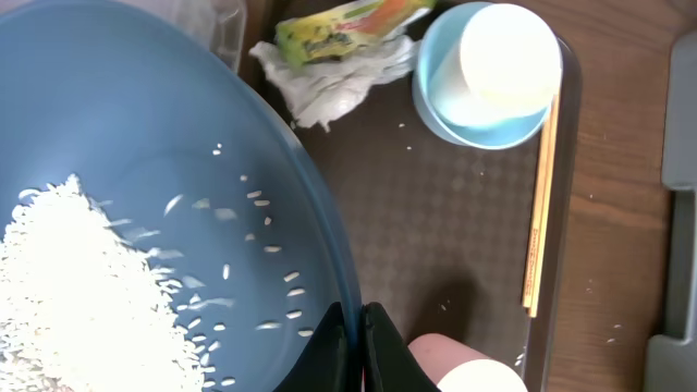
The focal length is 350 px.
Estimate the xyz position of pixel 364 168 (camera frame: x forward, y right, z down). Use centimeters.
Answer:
(30.8, 1.1, -2.5)

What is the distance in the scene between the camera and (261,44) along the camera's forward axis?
0.917ft

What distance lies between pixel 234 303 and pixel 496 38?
0.777ft

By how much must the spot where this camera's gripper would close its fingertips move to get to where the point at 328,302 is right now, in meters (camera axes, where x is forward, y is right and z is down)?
(0.020, -0.006, 0.001)

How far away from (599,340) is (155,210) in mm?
409

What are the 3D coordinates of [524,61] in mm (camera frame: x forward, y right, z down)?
(251, 124, -97)

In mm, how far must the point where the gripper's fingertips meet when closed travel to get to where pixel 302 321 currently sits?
33

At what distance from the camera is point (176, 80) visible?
12.1 cm

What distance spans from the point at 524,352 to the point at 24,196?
37.8 cm

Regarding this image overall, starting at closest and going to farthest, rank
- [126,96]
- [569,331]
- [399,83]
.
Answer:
[126,96] < [399,83] < [569,331]

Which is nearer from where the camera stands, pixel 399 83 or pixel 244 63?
pixel 244 63

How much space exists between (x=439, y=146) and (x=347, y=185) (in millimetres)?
92

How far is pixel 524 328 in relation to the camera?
329 mm

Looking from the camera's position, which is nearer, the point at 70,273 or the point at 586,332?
the point at 70,273

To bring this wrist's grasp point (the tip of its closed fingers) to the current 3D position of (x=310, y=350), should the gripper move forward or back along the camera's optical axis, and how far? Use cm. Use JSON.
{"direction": "back", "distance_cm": 2.6}

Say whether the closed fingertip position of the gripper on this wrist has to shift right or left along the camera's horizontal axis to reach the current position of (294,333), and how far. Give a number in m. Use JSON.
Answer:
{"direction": "left", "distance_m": 0.019}

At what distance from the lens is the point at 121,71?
0.126 meters

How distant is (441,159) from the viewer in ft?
1.054

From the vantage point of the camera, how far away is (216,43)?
28.6 cm

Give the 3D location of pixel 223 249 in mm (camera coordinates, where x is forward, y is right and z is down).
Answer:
(137, -49, 21)

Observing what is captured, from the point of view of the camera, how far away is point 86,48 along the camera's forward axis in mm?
122

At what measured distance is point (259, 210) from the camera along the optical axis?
0.419 feet

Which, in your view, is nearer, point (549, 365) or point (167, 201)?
point (167, 201)

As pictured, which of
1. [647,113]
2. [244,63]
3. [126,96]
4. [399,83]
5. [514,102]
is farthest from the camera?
[647,113]

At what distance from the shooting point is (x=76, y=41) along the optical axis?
0.120 meters

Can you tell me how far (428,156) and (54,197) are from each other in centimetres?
26.2

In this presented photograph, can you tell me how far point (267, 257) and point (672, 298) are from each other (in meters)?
0.421
